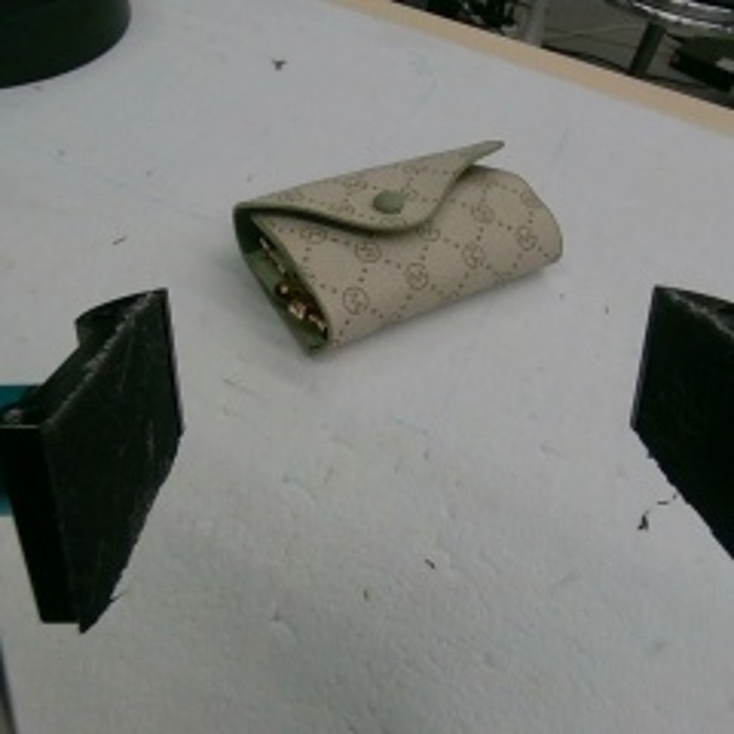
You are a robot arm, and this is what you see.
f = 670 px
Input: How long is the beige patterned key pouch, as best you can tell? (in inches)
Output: About 4.1 inches
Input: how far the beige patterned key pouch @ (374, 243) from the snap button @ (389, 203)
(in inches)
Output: About 0.6 inches
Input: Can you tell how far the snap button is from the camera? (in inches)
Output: About 8.6 inches
